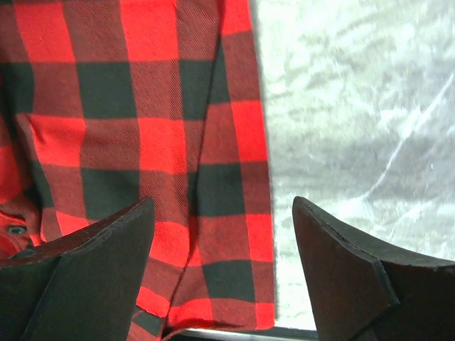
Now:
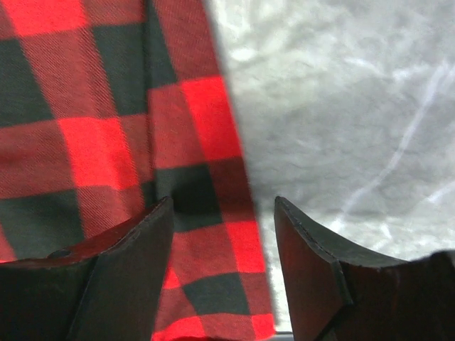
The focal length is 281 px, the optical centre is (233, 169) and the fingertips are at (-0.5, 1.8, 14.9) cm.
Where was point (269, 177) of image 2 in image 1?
[284, 181]
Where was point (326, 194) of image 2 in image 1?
[328, 200]
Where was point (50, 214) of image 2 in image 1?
[119, 186]
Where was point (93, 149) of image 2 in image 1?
[160, 142]
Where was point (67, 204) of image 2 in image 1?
[132, 181]
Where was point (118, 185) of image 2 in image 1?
[172, 171]
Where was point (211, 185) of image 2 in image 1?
[240, 181]
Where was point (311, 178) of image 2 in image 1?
[316, 185]
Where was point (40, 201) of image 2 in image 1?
[113, 175]
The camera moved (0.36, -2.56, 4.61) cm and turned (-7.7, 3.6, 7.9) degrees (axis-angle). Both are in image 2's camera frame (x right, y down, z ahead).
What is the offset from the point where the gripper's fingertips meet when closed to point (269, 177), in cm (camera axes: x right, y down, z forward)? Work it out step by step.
Same point in image 1: (284, 181)
Lens distortion: small
With the camera's turn undone = (284, 181) rotated by (7.7, -3.6, -7.9) degrees = (265, 137)
Shift in y = 137 - 177 = -40 px
Pixels from centre = 137 - 169 = -32 px
Depth = (focal length * move down - pixels from centre * move ahead) / shift = (281 * (-2.56) - (-32) * 4.61) / (-40) = (-719.36 - (-147.52)) / (-40) = -571.84 / (-40) = 14.3 cm
Right of the camera = (x - centre x) * depth / focal length = (269 - 233) * 14.3 / 281 = 1.8 cm
Down from the camera = (y - centre y) * depth / focal length = (177 - 169) * 14.3 / 281 = 0.4 cm
Offset = (right, down, depth) - fingertips = (1.8, 0.4, 14.3) - (-0.5, 1.8, 14.9) = (2.3, -1.4, -0.6) cm
Would the fingertips close on that exact spot? maybe
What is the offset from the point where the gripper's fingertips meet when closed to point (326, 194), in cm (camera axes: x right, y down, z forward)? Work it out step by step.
Same point in image 1: (328, 200)
Lens distortion: small
With the camera's turn undone = (328, 200) rotated by (7.7, -3.6, -7.9) degrees = (309, 150)
Shift in y = 150 - 194 = -44 px
Pixels from centre = 150 - 169 = -19 px
Depth = (focal length * move down - pixels from centre * move ahead) / shift = (281 * (-2.56) - (-19) * 4.61) / (-44) = (-719.36 - (-87.59)) / (-44) = -631.77 / (-44) = 14.4 cm
Right of the camera = (x - centre x) * depth / focal length = (326 - 233) * 14.4 / 281 = 4.8 cm
Down from the camera = (y - centre y) * depth / focal length = (194 - 169) * 14.4 / 281 = 1.3 cm
Offset = (right, down, depth) - fingertips = (4.8, 1.3, 14.4) - (-0.5, 1.8, 14.9) = (5.3, -0.5, -0.5) cm
Would the fingertips close on that exact spot? no
